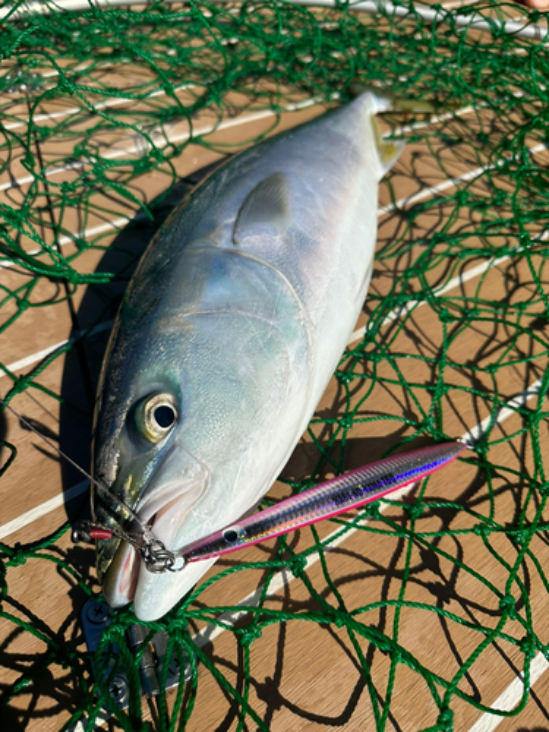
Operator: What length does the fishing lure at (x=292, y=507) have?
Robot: 19.4cm
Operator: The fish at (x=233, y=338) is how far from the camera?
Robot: 34.9cm
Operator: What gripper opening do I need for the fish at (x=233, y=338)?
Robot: 11.5cm
